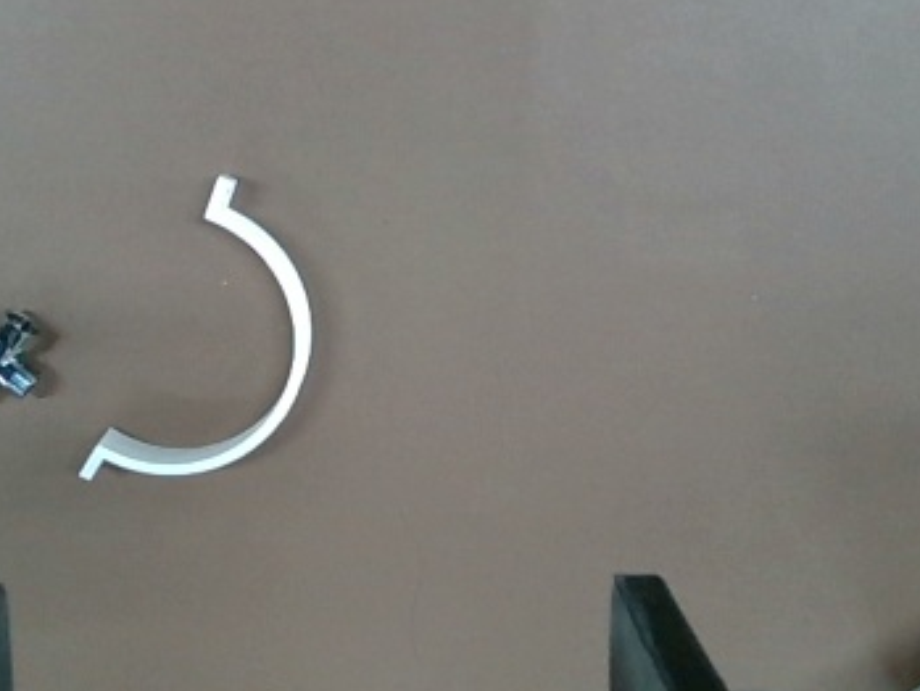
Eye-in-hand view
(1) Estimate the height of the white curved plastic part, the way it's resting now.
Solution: 1.5 cm.
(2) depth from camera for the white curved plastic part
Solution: 60.4 cm.
